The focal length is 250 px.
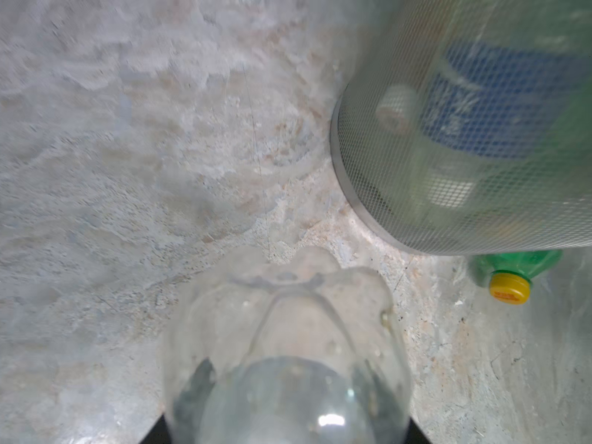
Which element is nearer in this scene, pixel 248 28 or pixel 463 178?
pixel 463 178

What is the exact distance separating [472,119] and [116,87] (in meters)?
0.255

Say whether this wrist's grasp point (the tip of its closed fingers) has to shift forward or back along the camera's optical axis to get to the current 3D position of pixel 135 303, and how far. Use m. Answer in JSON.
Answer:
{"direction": "forward", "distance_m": 0.079}

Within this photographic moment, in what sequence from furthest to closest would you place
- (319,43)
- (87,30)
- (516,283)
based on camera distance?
(319,43) → (516,283) → (87,30)

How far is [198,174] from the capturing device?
0.208m

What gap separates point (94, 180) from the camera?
179 millimetres

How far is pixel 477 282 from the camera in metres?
0.297

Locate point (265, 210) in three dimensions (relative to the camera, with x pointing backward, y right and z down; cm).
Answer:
(-22.3, -2.8, -0.9)

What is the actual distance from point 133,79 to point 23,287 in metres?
0.167

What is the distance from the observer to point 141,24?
0.719ft

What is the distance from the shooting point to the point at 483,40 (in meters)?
0.128

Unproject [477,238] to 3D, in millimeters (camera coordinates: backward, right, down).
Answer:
(-191, 132, 12)

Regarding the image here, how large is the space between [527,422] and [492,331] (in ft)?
0.302

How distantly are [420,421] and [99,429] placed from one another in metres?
0.259

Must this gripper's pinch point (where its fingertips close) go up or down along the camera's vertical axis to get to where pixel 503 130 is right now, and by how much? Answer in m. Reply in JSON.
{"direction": "up", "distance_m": 0.096}

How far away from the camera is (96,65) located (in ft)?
0.648

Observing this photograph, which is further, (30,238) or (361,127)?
(361,127)

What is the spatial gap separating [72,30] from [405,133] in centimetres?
27.5

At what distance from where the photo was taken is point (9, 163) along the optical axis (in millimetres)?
162

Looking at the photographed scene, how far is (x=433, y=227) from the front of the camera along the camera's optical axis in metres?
0.204

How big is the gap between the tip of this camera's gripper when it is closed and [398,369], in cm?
18.8

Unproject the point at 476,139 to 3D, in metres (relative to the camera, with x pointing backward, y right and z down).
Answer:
(-0.145, 0.099, -0.042)

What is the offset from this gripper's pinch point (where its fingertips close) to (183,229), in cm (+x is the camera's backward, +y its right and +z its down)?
(-10.2, -8.4, -4.7)

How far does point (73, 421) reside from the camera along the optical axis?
145 mm

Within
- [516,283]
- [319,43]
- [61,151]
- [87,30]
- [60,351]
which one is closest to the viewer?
[60,351]

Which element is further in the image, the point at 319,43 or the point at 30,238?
the point at 319,43

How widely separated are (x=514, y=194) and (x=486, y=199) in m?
0.014
